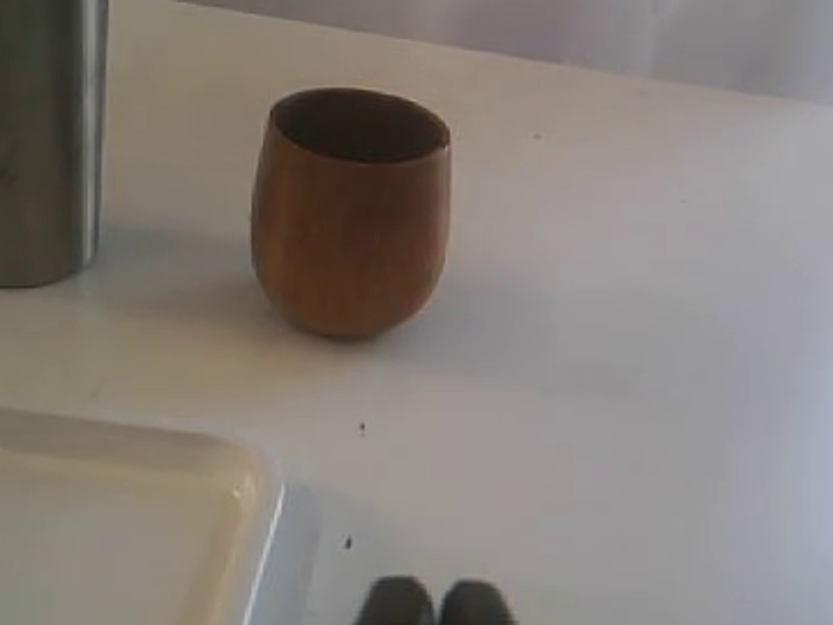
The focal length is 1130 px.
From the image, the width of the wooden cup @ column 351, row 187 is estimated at 0.072 meters.
